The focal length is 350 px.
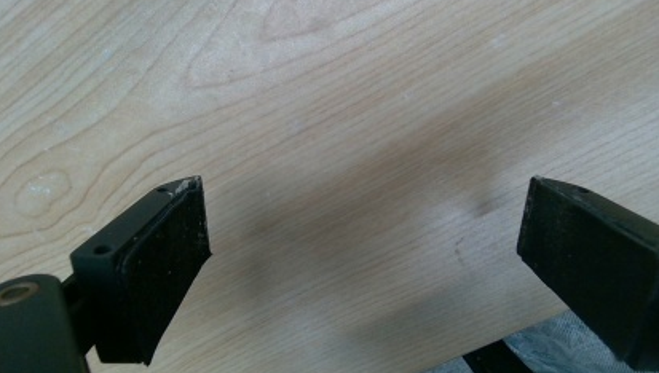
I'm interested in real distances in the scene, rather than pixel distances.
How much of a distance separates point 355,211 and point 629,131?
8.5cm

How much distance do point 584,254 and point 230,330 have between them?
120 mm

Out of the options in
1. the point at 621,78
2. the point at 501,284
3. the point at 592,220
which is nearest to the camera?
the point at 592,220

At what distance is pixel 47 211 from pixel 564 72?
0.590 feet

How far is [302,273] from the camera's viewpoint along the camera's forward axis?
0.12 metres

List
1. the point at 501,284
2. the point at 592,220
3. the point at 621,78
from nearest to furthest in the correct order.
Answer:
the point at 592,220, the point at 621,78, the point at 501,284

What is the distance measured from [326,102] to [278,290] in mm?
70

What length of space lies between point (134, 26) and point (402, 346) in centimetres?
14.3

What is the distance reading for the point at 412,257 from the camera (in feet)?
0.39

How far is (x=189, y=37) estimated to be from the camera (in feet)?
0.35

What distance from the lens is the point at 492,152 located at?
108 mm

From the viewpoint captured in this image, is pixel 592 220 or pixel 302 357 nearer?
pixel 592 220

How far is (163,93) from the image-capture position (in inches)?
4.36

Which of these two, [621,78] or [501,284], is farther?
[501,284]

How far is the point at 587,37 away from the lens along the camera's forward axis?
0.319 feet

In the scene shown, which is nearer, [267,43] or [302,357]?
[267,43]

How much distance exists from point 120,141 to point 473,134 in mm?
116

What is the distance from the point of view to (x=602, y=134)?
104mm

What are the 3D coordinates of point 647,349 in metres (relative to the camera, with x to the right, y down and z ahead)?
(0.057, 0.029, 0.063)

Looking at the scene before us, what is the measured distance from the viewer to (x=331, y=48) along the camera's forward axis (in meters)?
0.10

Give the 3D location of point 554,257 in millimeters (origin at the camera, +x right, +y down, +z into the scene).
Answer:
(53, 17, 82)

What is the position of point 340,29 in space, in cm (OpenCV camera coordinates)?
(0.3, -4.6, 10.2)

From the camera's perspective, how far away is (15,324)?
5.2 cm
